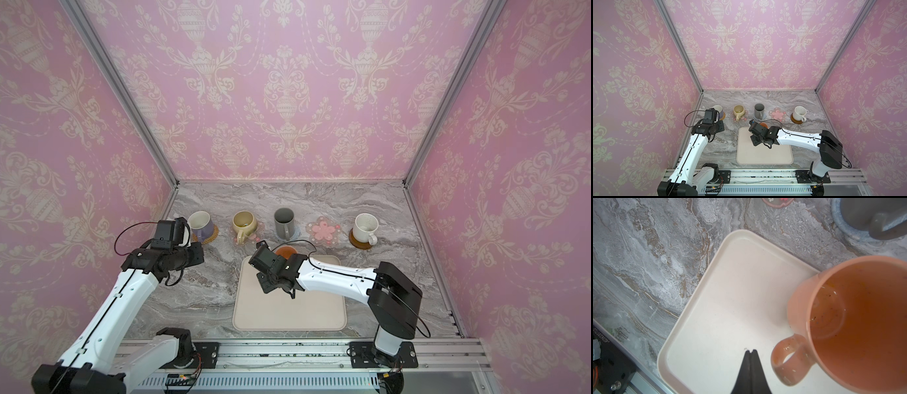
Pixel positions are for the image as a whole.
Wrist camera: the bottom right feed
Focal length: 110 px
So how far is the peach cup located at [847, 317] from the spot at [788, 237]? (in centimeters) 14.0 cm
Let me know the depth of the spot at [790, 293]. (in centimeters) 17.4 cm
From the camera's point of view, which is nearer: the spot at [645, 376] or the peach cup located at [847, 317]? the peach cup located at [847, 317]
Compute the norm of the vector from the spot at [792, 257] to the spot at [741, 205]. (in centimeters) 12.6 cm
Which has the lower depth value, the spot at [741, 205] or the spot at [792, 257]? the spot at [792, 257]
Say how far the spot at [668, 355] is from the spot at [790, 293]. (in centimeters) 23.3 cm
